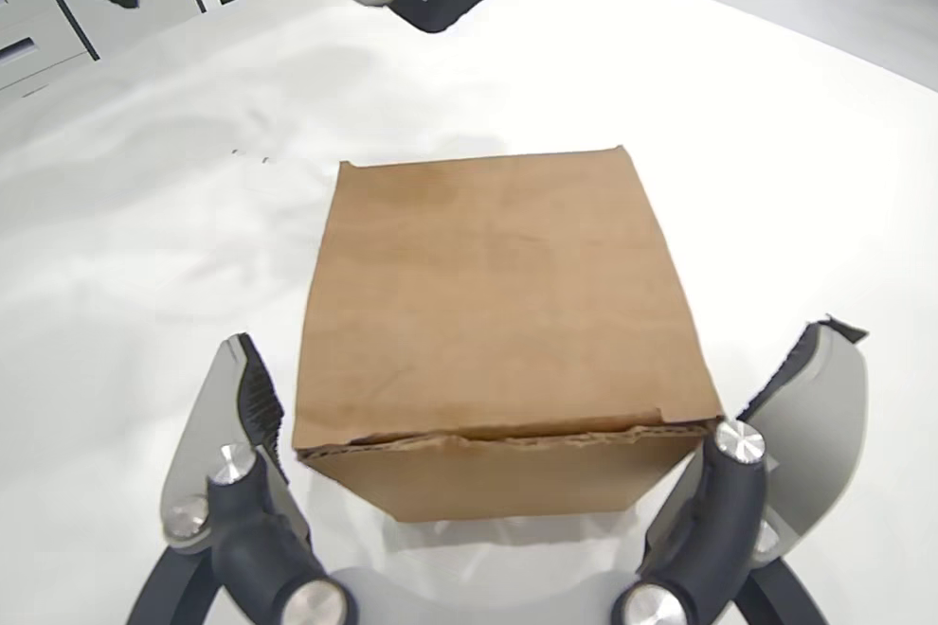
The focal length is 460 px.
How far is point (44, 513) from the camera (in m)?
0.167
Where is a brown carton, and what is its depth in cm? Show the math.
Position in the image: (500, 350)
Edges: (301, 346), (692, 325)
Size in the image = sqrt((692 - 301)^2 + (346 - 325)^2) = 392 px
True size: about 7.9 cm
Distance from the camera = focal length * true size / size in the image = 460 * 7.9 / 392 = 9.3 cm
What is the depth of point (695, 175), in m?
0.237
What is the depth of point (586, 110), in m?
0.270
